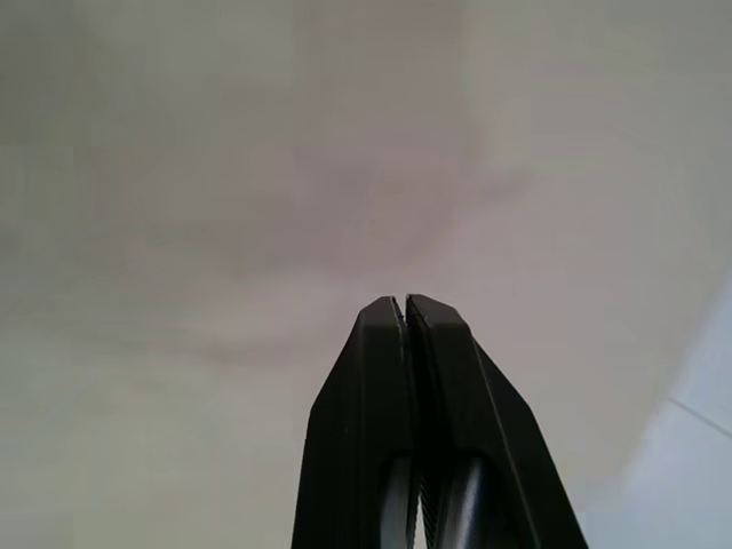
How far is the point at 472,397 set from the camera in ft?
0.215

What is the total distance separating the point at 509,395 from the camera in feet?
0.218

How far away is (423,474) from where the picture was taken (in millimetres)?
66

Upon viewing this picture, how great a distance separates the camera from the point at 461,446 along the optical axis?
2.35 inches

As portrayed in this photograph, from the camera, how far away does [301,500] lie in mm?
56

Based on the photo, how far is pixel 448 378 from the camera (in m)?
0.068

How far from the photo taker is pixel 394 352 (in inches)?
2.83
